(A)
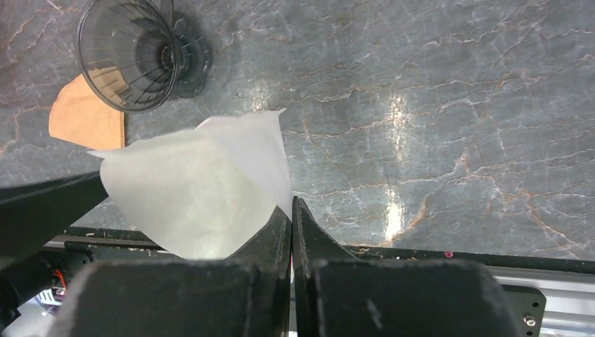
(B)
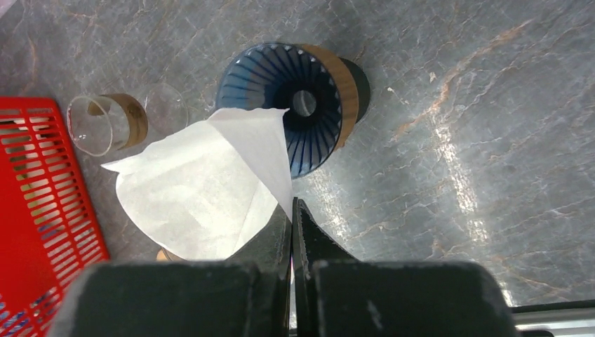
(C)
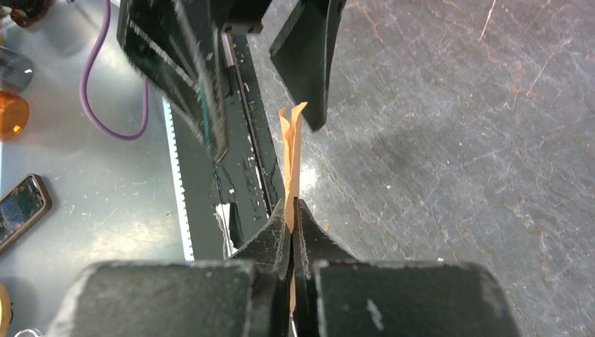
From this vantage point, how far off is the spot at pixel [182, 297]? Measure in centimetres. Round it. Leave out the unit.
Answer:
3
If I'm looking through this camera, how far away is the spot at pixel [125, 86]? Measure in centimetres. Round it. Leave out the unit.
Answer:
51
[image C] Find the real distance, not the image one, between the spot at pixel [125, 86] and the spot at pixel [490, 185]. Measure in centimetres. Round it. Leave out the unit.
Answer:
56
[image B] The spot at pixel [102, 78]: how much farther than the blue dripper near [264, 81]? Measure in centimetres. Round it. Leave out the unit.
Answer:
27
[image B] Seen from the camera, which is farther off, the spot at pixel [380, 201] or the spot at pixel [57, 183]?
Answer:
spot at pixel [57, 183]
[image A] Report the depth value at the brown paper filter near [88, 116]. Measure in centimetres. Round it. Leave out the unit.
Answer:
39
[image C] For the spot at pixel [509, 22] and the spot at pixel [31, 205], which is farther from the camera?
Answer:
spot at pixel [31, 205]
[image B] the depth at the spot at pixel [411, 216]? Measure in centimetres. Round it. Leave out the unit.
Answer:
40
